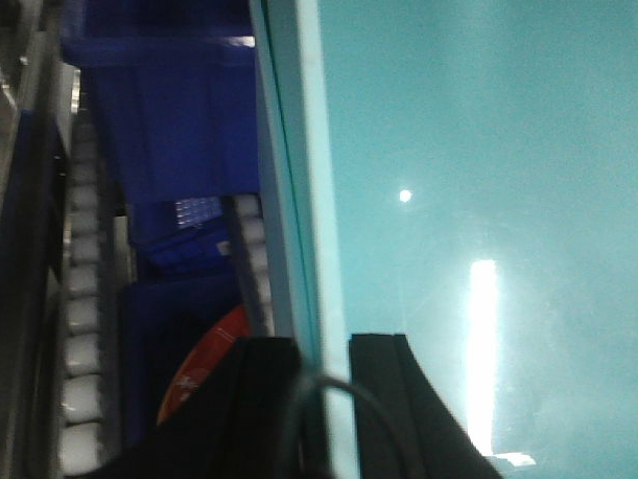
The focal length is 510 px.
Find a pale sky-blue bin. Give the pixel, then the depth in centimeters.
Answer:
[480, 180], 21.7 centimeters

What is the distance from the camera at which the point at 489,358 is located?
0.20 meters

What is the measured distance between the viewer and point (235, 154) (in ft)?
1.56

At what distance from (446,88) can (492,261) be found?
7.6cm

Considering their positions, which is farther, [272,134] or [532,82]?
[532,82]

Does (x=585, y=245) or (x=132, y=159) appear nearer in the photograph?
(x=585, y=245)

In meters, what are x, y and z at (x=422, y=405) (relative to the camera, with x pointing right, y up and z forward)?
(0.017, -0.028, 0.088)

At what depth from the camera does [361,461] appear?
7.9 cm

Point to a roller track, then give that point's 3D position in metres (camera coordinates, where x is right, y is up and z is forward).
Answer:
(85, 338), at (-0.191, -0.080, 0.423)

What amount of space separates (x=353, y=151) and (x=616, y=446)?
0.16 m

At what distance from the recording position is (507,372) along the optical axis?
20.6cm

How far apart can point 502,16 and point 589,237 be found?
0.10 meters

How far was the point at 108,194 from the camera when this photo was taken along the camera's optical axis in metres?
0.55

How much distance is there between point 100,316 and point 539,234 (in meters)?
0.37

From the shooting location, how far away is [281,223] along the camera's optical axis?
123 millimetres

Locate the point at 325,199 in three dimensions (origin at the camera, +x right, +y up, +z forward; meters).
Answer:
(0.001, 0.008, 0.101)

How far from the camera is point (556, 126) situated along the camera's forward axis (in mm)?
220

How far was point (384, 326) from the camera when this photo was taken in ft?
0.66

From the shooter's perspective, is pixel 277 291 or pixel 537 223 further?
pixel 537 223
